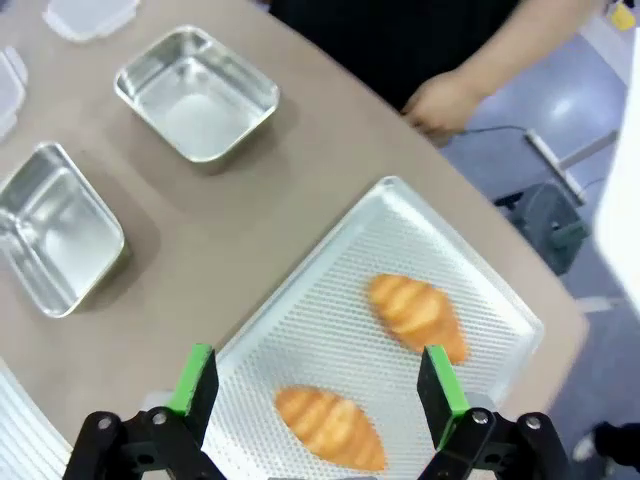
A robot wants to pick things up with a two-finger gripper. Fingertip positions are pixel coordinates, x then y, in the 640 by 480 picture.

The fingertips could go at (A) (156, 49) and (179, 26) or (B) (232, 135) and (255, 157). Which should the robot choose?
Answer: B

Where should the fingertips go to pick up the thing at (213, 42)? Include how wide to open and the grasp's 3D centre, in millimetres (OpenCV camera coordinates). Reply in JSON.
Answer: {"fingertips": [[136, 139], [164, 118]], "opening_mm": 41, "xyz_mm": [-199, -138, 375]}

